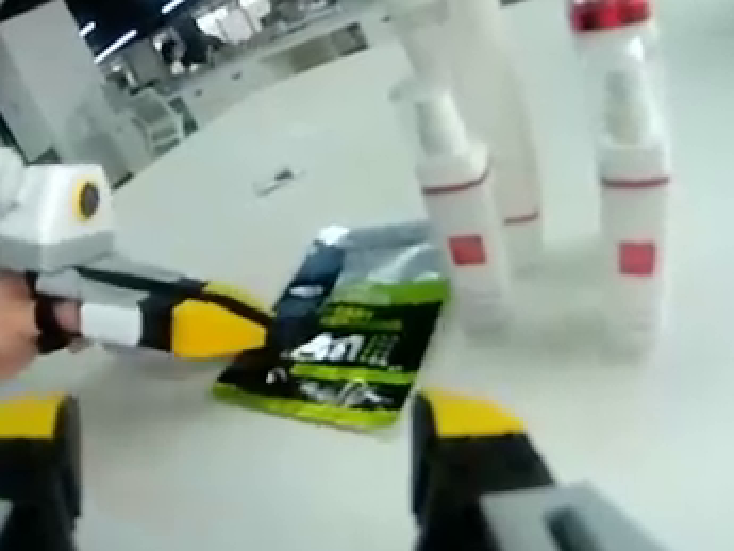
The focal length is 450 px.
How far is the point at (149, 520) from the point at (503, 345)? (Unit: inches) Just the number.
7.4

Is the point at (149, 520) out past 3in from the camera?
yes

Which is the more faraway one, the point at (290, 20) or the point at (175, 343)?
point at (290, 20)

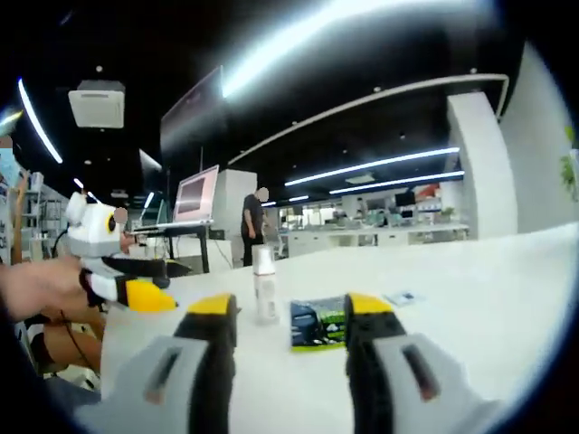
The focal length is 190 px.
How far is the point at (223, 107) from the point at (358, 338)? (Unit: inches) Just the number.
31.3

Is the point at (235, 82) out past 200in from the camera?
no

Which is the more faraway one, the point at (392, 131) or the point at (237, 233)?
point at (237, 233)

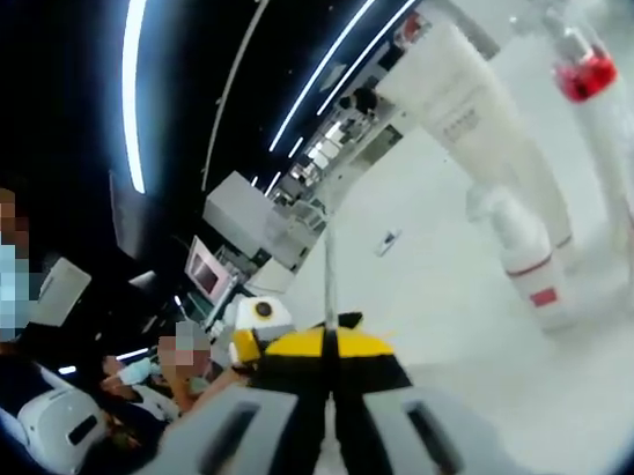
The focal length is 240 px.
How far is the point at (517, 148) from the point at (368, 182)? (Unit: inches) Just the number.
36.4

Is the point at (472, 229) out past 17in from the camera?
no

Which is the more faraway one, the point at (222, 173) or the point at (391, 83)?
point at (222, 173)

